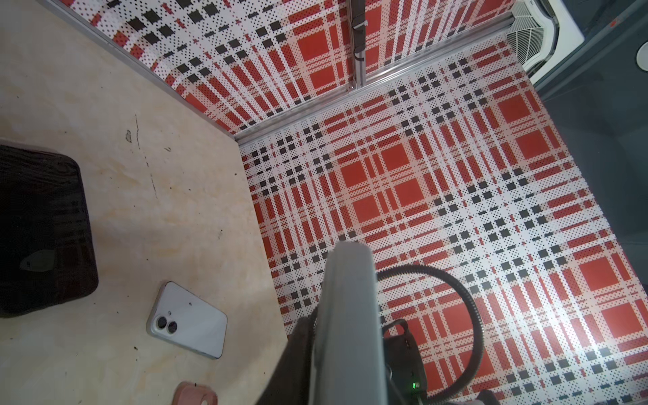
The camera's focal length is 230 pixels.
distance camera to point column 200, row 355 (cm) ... 36.0
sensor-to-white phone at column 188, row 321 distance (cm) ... 35.0
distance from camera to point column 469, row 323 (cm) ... 63.7
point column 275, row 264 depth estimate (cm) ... 75.0
